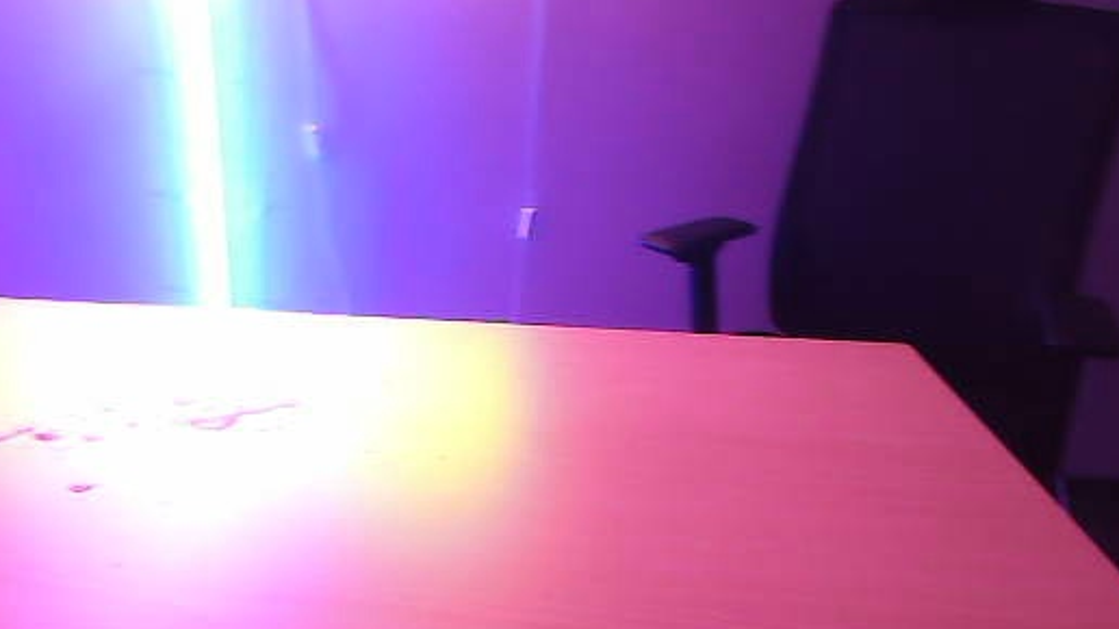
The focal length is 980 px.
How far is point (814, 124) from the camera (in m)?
1.524
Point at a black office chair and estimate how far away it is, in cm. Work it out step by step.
Position in the image: (961, 146)
Edges: (794, 166), (1102, 183)
Apparent span = sqrt((1102 - 794)^2 + (183 - 166)^2) = 308 px
Real span ≈ 42.0 cm
Distance = focal length * real span / apparent span = 980 * 42.0 / 308 = 133.6 cm
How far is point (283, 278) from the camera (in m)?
1.904
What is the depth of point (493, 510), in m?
0.490
